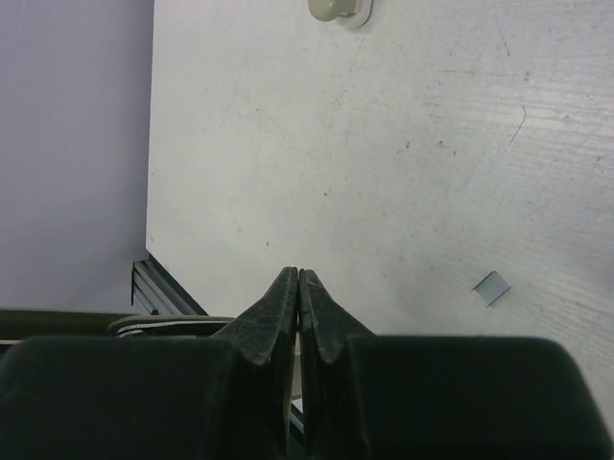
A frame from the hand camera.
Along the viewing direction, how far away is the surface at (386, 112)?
26.1 cm.
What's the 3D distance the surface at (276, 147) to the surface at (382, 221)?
13.8 cm.
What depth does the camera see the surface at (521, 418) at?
2.9 cm.
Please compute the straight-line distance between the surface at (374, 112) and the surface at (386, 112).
1.0 cm.
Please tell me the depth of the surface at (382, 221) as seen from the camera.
27.1 cm.
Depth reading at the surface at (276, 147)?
35.6 cm.
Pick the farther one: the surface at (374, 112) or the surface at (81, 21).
The surface at (81, 21).
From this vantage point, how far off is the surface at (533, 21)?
18.9 cm.
